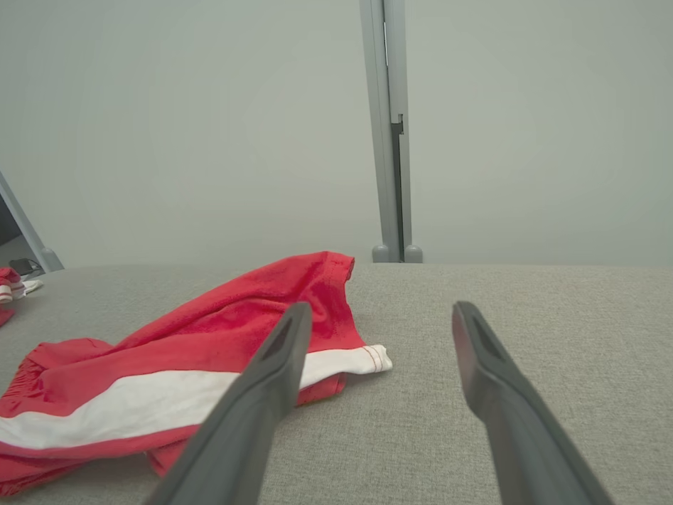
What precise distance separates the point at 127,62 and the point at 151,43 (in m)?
0.07

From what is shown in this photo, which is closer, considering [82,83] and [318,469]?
[318,469]

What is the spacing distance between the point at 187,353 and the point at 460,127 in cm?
59.0

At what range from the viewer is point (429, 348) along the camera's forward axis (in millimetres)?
288

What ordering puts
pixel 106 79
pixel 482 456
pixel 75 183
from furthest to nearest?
pixel 75 183, pixel 106 79, pixel 482 456

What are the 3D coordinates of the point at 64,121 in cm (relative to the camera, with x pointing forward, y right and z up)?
(86.1, -60.9, 29.1)

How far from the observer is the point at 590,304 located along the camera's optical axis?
31.7 cm

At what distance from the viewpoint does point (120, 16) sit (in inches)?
28.30

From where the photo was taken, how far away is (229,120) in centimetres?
75.3

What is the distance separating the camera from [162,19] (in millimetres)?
700

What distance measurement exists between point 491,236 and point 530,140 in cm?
19.5

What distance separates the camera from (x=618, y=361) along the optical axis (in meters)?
0.25

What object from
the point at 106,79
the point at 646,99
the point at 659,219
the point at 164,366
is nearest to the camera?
the point at 164,366

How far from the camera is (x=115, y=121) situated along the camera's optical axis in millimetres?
824

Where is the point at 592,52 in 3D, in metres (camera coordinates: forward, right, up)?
(0.524, 0.403, 0.317)

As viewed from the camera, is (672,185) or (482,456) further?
(672,185)

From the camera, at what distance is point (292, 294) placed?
28.7cm

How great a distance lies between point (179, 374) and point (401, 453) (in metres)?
0.15

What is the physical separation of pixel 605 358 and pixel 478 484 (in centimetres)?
15.8

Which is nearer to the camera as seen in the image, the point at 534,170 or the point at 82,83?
the point at 534,170

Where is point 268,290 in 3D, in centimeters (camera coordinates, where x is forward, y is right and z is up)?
(28.2, -5.3, -3.0)

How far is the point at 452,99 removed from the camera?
2.024ft

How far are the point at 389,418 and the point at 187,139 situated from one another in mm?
752
